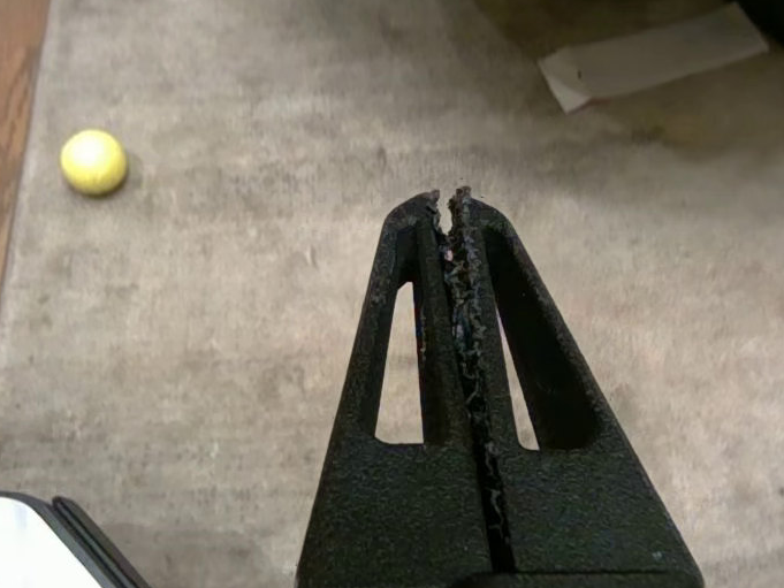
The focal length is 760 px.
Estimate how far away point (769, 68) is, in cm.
87.5
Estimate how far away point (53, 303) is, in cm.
74.2
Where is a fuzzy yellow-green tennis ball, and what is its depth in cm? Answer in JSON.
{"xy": [91, 159], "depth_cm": 76.0}
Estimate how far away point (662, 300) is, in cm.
74.2
